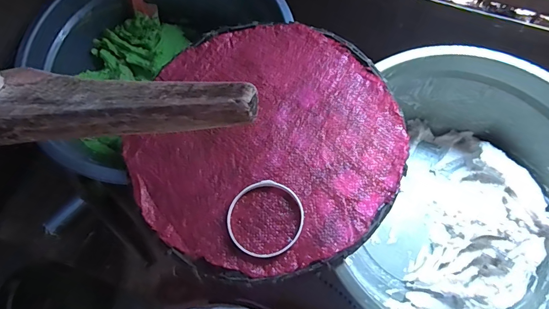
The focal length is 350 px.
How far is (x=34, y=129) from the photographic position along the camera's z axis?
0.16 metres

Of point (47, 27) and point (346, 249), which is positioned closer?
point (346, 249)

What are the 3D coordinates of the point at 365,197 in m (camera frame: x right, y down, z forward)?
(0.109, 0.052, 0.421)

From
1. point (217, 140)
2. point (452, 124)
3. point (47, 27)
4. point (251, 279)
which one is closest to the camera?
point (251, 279)

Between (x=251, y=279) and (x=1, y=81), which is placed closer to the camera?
(x=1, y=81)

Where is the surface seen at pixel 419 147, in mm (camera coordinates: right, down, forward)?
(267, -12, 644)

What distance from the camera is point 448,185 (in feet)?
2.02

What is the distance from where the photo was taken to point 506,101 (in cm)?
55.2

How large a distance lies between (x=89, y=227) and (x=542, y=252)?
0.73 meters

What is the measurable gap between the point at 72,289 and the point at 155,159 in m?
0.87

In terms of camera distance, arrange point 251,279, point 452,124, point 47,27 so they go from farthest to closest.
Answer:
1. point 452,124
2. point 47,27
3. point 251,279

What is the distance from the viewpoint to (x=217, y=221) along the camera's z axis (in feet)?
1.37

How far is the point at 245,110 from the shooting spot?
14.6 centimetres

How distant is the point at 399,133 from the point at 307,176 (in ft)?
0.43

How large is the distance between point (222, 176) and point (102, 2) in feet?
1.37

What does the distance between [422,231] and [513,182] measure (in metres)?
0.16

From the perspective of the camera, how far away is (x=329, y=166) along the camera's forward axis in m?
0.44

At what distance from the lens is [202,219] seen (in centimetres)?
41.9

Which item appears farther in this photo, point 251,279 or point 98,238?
point 98,238

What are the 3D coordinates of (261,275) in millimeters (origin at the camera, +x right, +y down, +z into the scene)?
(-14, 135, 393)

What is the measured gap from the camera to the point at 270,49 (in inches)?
19.95

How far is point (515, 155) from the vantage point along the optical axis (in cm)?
58.4

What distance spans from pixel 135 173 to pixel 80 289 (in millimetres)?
860
